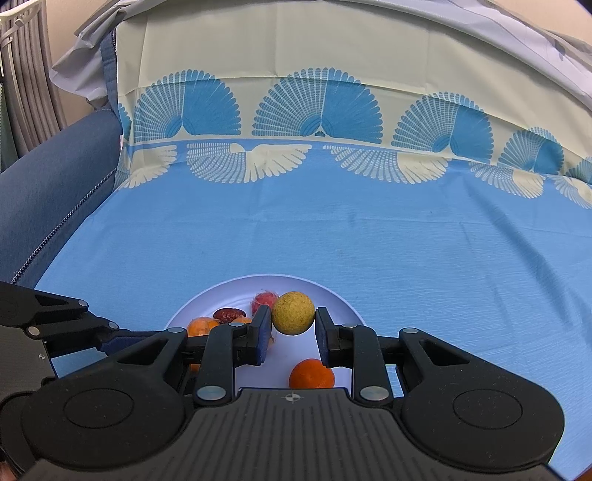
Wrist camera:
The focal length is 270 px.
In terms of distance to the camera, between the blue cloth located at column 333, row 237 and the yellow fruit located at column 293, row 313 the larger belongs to the blue cloth.
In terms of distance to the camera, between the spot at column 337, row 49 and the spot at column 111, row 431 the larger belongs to the spot at column 337, row 49.
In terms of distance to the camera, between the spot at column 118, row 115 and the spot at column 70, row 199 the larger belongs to the spot at column 118, row 115.
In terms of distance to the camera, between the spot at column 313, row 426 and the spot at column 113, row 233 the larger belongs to the spot at column 113, row 233.
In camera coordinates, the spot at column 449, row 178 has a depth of 47.4 cm.
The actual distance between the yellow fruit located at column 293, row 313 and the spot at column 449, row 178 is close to 48.5 cm.
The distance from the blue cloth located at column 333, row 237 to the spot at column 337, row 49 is 40.5 cm.
